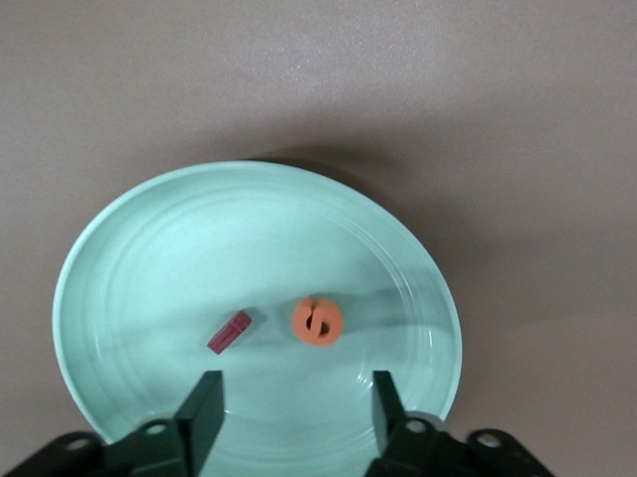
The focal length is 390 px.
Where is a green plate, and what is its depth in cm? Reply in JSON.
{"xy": [149, 258], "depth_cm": 18.5}
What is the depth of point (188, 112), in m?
0.171
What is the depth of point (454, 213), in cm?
18.2
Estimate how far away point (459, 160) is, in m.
0.174
